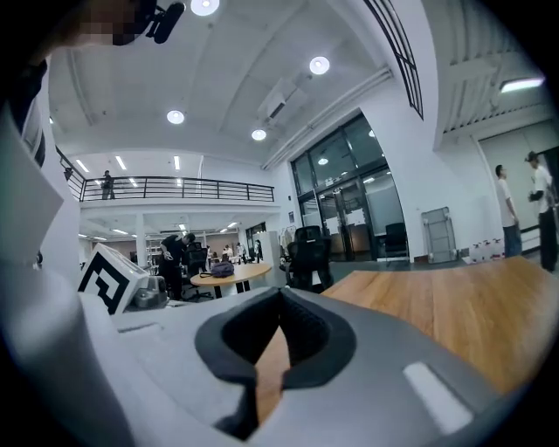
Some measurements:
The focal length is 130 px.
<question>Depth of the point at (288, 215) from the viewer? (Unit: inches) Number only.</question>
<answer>221.0</answer>
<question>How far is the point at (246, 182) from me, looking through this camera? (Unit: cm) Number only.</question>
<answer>559.6</answer>
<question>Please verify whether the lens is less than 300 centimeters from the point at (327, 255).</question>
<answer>yes</answer>
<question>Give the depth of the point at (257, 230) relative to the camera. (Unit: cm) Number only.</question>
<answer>727.8</answer>
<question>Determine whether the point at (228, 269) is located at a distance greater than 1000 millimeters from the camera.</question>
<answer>yes</answer>
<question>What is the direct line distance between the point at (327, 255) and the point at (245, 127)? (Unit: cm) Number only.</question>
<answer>584.0</answer>
